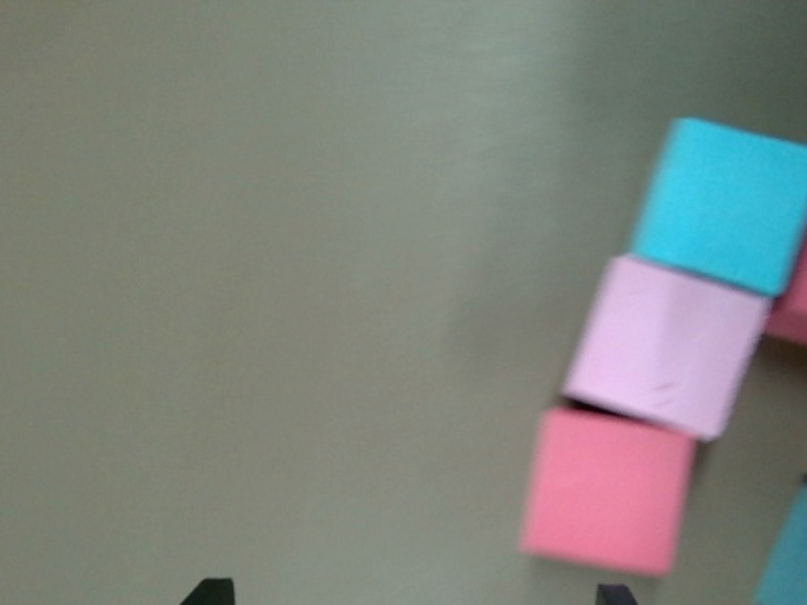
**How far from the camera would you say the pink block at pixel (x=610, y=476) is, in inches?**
Roughly 9.8 inches from the viewpoint.

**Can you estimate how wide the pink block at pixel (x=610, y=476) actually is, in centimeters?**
It measures about 6.1 centimeters.

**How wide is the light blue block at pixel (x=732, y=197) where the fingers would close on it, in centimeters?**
The light blue block at pixel (x=732, y=197): about 6.2 centimeters.

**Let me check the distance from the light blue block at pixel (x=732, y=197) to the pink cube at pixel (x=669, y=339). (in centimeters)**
Just about 6.1 centimeters.

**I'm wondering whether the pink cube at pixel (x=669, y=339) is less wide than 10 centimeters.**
yes

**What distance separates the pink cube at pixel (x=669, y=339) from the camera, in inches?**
9.9 inches.

